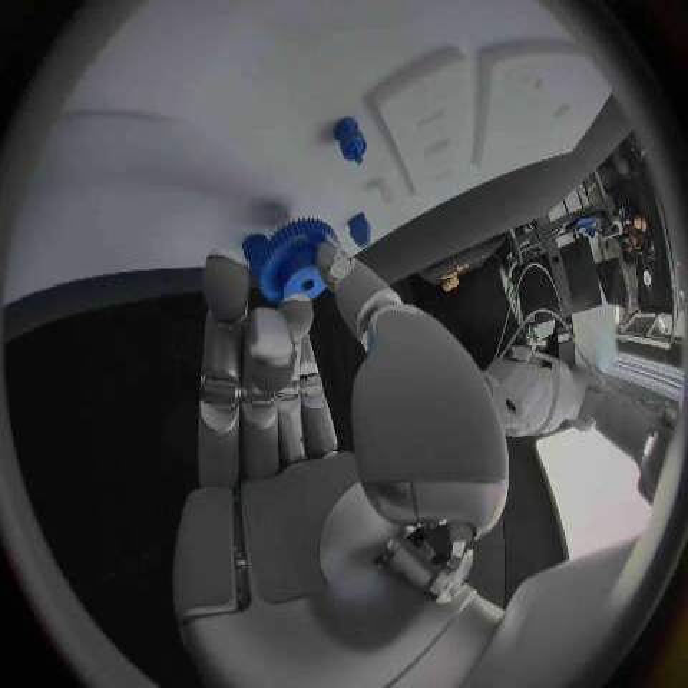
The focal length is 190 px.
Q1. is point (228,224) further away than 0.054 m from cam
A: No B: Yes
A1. B

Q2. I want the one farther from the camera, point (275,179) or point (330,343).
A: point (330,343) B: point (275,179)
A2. A

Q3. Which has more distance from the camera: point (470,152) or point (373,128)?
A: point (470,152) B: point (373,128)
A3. A

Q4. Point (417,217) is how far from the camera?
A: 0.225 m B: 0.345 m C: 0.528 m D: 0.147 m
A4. A

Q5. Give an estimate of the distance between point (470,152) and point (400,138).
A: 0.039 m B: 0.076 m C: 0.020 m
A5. B

